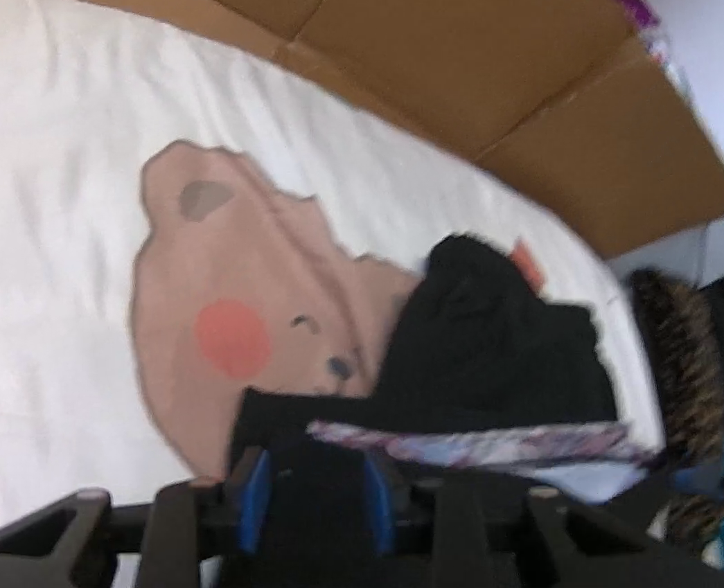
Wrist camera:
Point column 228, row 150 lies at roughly 25.2 cm from the camera.
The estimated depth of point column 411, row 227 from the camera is 32.5 cm.
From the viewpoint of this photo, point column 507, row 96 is 39.4 cm away.
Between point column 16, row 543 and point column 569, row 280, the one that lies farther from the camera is point column 569, row 280.
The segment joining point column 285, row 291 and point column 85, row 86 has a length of 14.7 cm.
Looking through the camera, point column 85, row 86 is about 21.5 cm away.
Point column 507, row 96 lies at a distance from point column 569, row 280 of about 17.2 cm.
